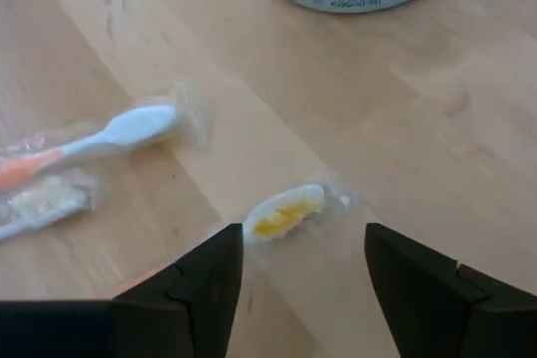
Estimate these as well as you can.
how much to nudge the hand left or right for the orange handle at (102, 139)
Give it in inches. left 3.7 inches
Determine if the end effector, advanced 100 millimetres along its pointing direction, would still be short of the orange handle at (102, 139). no
